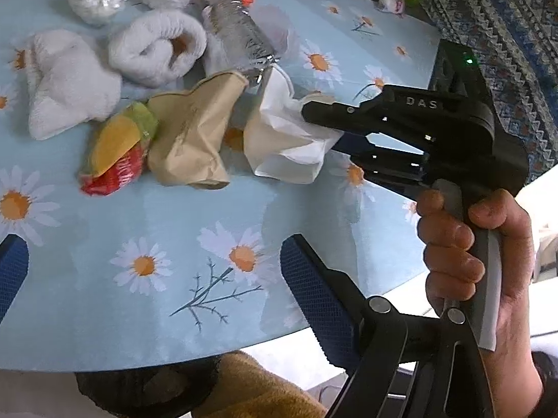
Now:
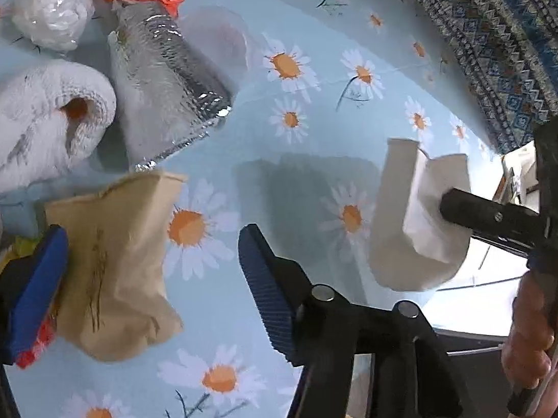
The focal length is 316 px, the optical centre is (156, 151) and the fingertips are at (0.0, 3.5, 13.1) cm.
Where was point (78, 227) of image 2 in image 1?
[174, 105]
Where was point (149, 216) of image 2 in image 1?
[223, 94]
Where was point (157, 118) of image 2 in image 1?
[229, 56]
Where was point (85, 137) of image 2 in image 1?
[183, 62]
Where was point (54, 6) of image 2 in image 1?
out of view
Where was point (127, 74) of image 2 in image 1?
[212, 32]
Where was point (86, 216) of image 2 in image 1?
[180, 101]
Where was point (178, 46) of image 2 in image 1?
[247, 19]
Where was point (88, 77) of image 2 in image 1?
[194, 23]
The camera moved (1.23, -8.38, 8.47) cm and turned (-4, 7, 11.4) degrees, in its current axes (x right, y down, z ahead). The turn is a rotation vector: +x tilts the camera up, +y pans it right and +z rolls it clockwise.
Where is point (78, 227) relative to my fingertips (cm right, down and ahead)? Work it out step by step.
Same point in image 1: (174, 105)
Lens distortion: small
Without the rotation = (174, 105) rotated by (4, -7, -11.4) degrees = (124, 83)
Parallax in y = 83 - 227 = -144 px
Pixels from centre = 83 - 151 = -68 px
Depth = (focal length × move down - pixels from centre × move ahead) / parallax = (316 × (-8.38) - (-68) × 8.47) / (-144) = (-2648.08 - (-575.96)) / (-144) = -2072.12 / (-144) = 14.4 cm
Right of the camera ≈ -3.7 cm
Down from the camera ≈ 3.6 cm
From the fingertips = (right, down, depth) - fingertips = (-3.7, 3.6, 14.4) - (0.0, 3.5, 13.1) = (-3.7, 0.1, 1.3) cm
Between the fingers? maybe
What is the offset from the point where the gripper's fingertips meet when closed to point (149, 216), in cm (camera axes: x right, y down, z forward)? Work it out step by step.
Same point in image 1: (223, 94)
Lens distortion: small
Without the rotation = (223, 94) rotated by (4, -7, -11.4) degrees = (170, 64)
Parallax in y = 64 - 216 = -152 px
Pixels from centre = 64 - 151 = -87 px
Depth = (focal length × move down - pixels from centre × move ahead) / parallax = (316 × (-8.38) - (-87) × 8.47) / (-152) = (-2648.08 - (-736.89)) / (-152) = -1911.19 / (-152) = 12.6 cm
Right of the camera = (x - centre x) × depth / focal length = (149 - 156) × 12.6 / 316 = -0.3 cm
Down from the camera = (y - centre y) × depth / focal length = (216 - 151) × 12.6 / 316 = 2.6 cm
From the fingertips = (right, down, depth) - fingertips = (-0.3, 2.6, 12.6) - (0.0, 3.5, 13.1) = (-0.3, -0.9, -0.5) cm
Between the fingers? yes
